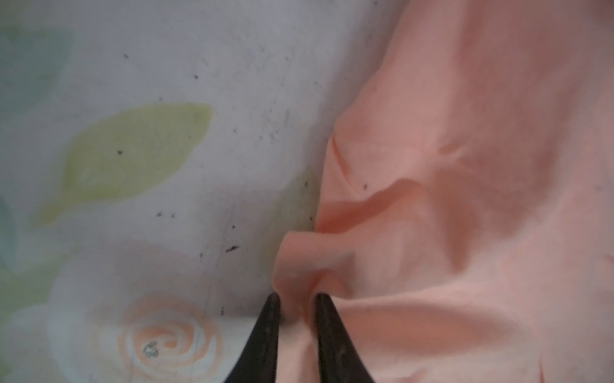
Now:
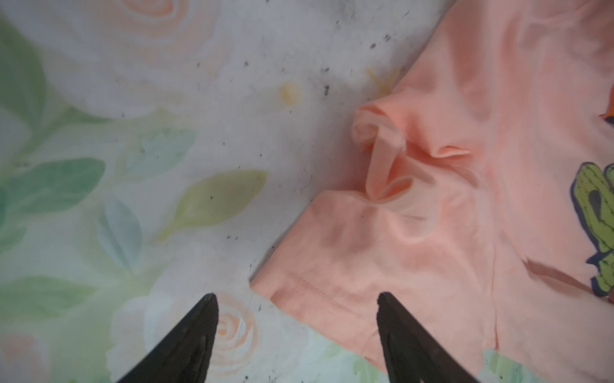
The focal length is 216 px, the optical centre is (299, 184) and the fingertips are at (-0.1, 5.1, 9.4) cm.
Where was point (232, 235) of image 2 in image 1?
[165, 210]
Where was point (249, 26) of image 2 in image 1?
out of view
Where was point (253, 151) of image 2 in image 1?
[182, 70]
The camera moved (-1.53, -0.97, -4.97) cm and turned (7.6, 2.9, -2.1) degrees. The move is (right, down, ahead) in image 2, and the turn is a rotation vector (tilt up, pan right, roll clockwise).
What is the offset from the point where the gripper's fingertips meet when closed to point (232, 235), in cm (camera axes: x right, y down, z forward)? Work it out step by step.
Same point in image 1: (165, 210)
Lens distortion: small
Corrected for the turn = (165, 210) rotated by (-7.6, -2.9, 2.1) degrees = (144, 236)
Parallax in x = 144 − 232 = -88 px
Pixels from centre = 144 − 299 = -155 px
Depth = (focal length × move right − pixels from centre × move ahead) ÷ parallax = (216 × (-1.53) − (-155) × (-4.97)) ÷ (-88) = (-330.48 − 770.35) ÷ (-88) = -1100.83 ÷ (-88) = 12.5 cm
Right of the camera ≈ -3.9 cm
Down from the camera ≈ 2.7 cm
Offset = (right, down, depth) − fingertips = (-3.9, 2.7, 12.5) − (-0.1, 5.1, 9.4) = (-3.8, -2.4, 3.1) cm
Would the fingertips close on that exact spot? no
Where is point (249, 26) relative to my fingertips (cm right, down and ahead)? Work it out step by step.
Same point in image 1: out of view, so can't triangulate
Depth by eye ≈ 11.8 cm
Right of the camera ≈ -2.7 cm
Down from the camera ≈ -8.1 cm
Offset = (right, down, depth) − fingertips = (-2.7, -8.1, 11.8) − (-0.1, 5.1, 9.4) = (-2.6, -13.2, 2.4) cm
Would the fingertips close on that exact spot? no
